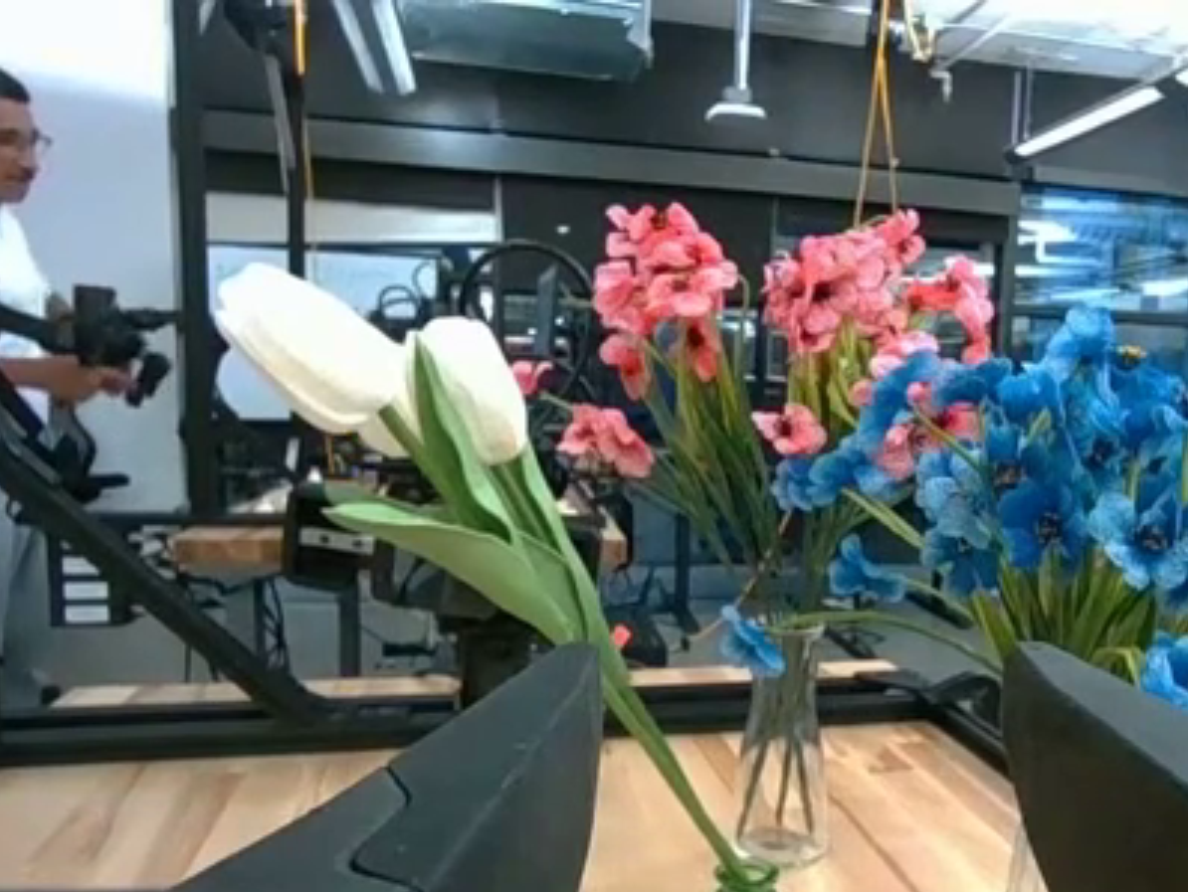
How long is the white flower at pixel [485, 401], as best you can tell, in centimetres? 4.4 cm
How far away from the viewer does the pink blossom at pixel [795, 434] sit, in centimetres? 43.7 cm
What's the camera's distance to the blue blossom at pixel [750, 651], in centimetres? 49.8 cm
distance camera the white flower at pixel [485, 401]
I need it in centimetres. 27.1 cm
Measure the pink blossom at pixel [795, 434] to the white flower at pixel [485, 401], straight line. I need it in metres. 0.192 m
